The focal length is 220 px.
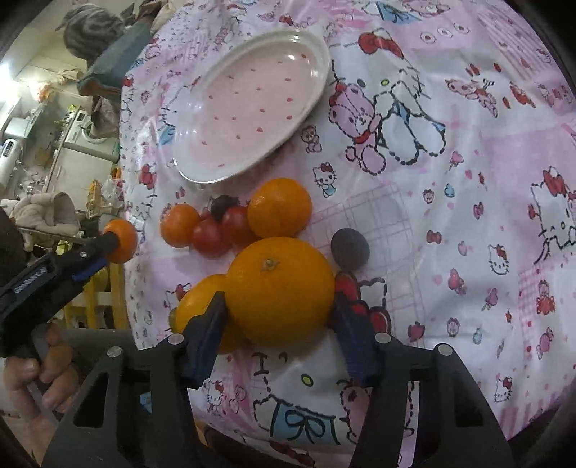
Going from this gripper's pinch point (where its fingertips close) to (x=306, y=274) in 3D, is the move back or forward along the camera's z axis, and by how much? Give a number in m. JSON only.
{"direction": "back", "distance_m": 0.026}

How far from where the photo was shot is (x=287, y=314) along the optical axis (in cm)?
9.8

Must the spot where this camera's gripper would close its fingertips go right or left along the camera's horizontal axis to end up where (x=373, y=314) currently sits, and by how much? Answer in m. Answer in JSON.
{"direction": "right", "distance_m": 0.048}

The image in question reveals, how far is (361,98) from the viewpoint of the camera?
0.132 m

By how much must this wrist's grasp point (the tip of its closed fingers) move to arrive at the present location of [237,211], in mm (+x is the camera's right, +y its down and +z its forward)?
(-32, -58, 33)

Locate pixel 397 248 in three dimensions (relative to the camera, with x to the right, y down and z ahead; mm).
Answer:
(66, 5, 113)

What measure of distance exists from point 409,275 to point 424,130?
9.7 cm

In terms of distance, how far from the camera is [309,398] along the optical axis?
110 millimetres

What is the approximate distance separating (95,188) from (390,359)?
89.34 inches

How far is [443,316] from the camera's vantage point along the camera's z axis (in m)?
0.085

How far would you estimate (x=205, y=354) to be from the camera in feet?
0.241

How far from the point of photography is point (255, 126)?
196 mm

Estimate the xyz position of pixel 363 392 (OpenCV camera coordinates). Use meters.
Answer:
(0.048, 0.086, 0.097)

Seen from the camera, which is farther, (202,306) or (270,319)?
(202,306)

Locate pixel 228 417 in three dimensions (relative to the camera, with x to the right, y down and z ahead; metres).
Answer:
(-0.042, 0.146, 0.136)

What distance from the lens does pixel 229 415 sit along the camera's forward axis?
0.135 metres

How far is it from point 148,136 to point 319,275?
33.6 centimetres

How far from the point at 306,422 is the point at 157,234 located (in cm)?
24.5

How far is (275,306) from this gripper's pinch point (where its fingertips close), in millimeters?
32

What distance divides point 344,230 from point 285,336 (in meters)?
0.069

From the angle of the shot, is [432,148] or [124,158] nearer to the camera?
[432,148]

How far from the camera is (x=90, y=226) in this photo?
156.4 cm

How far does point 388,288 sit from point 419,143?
3.67 inches

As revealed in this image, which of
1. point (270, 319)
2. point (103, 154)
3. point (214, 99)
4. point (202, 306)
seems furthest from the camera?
point (103, 154)

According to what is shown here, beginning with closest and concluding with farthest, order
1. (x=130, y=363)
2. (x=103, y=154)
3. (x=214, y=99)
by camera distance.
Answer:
(x=130, y=363), (x=214, y=99), (x=103, y=154)

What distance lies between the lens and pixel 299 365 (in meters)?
0.119
